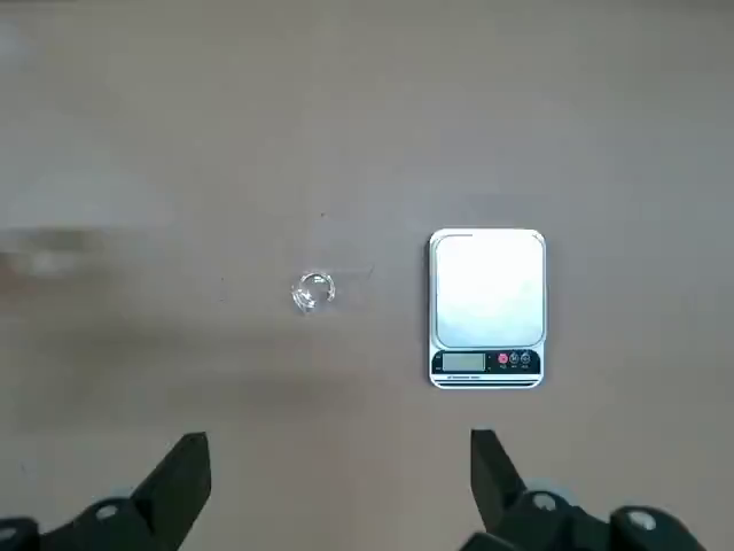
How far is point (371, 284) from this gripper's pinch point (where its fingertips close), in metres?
0.426

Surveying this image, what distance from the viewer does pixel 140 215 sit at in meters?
0.573

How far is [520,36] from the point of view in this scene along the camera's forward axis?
57.3 centimetres

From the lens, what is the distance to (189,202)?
0.574m

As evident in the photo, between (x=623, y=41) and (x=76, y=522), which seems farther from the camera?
(x=623, y=41)

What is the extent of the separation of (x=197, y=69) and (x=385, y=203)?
298 millimetres

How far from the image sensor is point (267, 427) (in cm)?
58.1

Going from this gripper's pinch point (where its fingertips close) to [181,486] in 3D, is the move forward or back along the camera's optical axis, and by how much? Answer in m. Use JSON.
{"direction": "back", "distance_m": 0.037}

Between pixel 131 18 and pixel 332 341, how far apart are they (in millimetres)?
489

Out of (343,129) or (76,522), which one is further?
(343,129)

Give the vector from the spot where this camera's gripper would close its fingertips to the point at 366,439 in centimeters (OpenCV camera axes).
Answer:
(0.6, 15.8, 42.7)

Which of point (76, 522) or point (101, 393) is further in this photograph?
point (101, 393)

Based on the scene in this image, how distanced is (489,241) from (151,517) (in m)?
0.499

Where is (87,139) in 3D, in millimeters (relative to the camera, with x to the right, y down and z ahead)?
(-363, -179, 570)

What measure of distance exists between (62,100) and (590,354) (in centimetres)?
76.2

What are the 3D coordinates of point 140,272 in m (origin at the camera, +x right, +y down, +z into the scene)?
(-0.297, -0.006, 0.575)

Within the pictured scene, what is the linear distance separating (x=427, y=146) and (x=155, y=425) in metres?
0.509

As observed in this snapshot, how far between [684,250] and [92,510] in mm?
686

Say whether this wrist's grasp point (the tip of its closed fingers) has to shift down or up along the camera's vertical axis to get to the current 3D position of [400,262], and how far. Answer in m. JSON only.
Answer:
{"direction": "up", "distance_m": 0.074}

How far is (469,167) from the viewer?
1.891 ft

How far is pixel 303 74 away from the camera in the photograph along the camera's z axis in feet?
1.873

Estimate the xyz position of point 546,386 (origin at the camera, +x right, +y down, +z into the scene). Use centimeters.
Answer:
(23.5, 14.3, 58.4)

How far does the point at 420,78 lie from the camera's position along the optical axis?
57.3cm

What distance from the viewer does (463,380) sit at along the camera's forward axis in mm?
563

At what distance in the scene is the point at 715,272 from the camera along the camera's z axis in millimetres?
583
